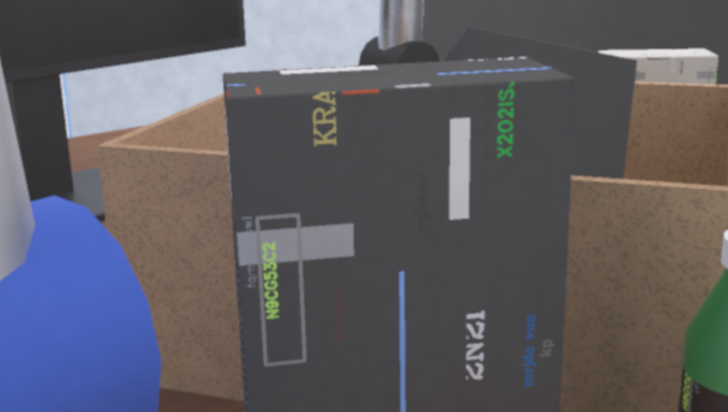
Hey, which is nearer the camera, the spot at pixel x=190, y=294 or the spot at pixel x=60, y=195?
the spot at pixel x=190, y=294

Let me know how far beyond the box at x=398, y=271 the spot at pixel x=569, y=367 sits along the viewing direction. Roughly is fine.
99 mm

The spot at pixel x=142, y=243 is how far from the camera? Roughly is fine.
611 mm

